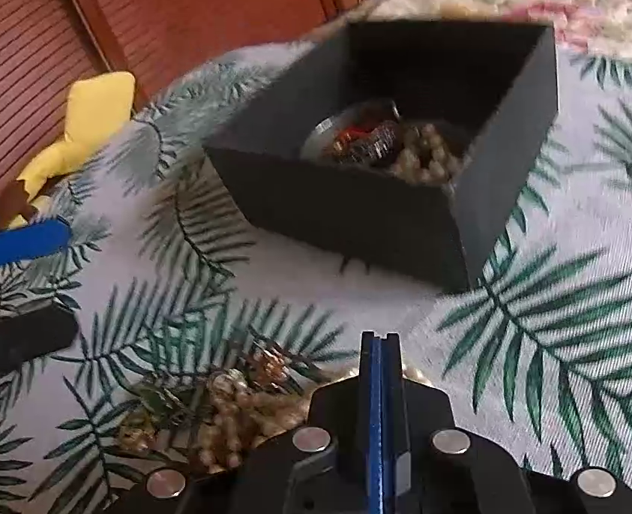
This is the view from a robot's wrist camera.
What's the length of the vector from the surface at <540, 293> to the surface at <179, 2>? -> 1.039 metres
What's the length of the vector from the surface at <387, 290> to the surface at <322, 162>? -> 0.060 metres
What's the length of the vector from the surface at <289, 1> to the surface at <277, 402>? -> 1.259 metres
What's the camera's distance to the surface at <277, 402>? -> 0.147 metres
Camera-to-surface at <289, 1> range? -> 1.152 metres
Is the surface at <540, 293> at a shallower depth than the surface at <387, 290>? Reply YES or NO. -> YES
Which is nearer in depth, the surface at <322, 162> or the surface at <179, 2>? -> the surface at <322, 162>
